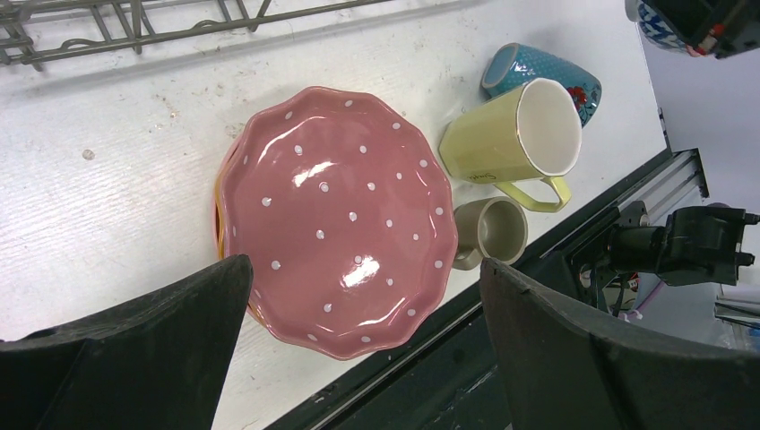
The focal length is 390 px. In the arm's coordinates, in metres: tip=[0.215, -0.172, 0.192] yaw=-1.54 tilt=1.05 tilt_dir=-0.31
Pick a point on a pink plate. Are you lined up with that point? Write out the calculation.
Pink plate: pixel (339, 215)
Where the gripper would land if lowered vertically: (275, 256)
Offset right in the picture ≈ 0.049 m
Offset up in the picture ≈ 0.031 m
Picture right, in the arm's axes = (cos(yaw), sin(yaw)) = (cos(-1.54), sin(-1.54)) = (0.031, -1.000)
Picture up, in the arm's axes = (-sin(yaw), cos(yaw)) = (1.000, 0.031)
Move = offset right × picture right + offset up × picture up = 0.049 × (0.031, -1.000) + 0.031 × (1.000, 0.031) = (0.033, -0.048) m
Goal = tip + move = (0.215, -0.172) + (0.033, -0.048) = (0.248, -0.220) m
Length of the move = √(0.033² + (-0.048)²) = 0.058 m
Lined up (within 0.02 m)? 0.058 ≥ 0.02, so no
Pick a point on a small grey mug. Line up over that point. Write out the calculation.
Small grey mug: pixel (492, 223)
Where the gripper would land if lowered vertically: (275, 256)
Offset right in the picture ≈ 0.238 m
Offset up in the picture ≈ 0.033 m
Picture right, in the arm's axes = (cos(yaw), sin(yaw)) = (cos(-1.54), sin(-1.54)) = (0.031, -1.000)
Picture up, in the arm's axes = (-sin(yaw), cos(yaw)) = (1.000, 0.031)
Move = offset right × picture right + offset up × picture up = 0.238 × (0.031, -1.000) + 0.033 × (1.000, 0.031) = (0.040, -0.237) m
Goal = tip + move = (0.215, -0.172) + (0.040, -0.237) = (0.255, -0.409) m
Length of the move = √(0.040² + (-0.237)²) = 0.240 m
Lined up before the move (within 0.02 m)? 0.240 ≥ 0.02, so no
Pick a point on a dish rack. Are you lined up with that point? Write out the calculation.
Dish rack: pixel (135, 17)
Where the gripper would land if lowered vertically: (275, 256)
Offset right in the picture ≈ -0.090 m
Offset up in the picture ≈ 0.166 m
Picture right, in the arm's axes = (cos(yaw), sin(yaw)) = (cos(-1.54), sin(-1.54)) = (0.031, -1.000)
Picture up, in the arm's axes = (-sin(yaw), cos(yaw)) = (1.000, 0.031)
Move = offset right × picture right + offset up × picture up = -0.090 × (0.031, -1.000) + 0.166 × (1.000, 0.031) = (0.163, 0.095) m
Goal = tip + move = (0.215, -0.172) + (0.163, 0.095) = (0.378, -0.077) m
Length of the move = √(0.163² + 0.095²) = 0.189 m
Lined up (within 0.02 m)? 0.189 ≥ 0.02, so no
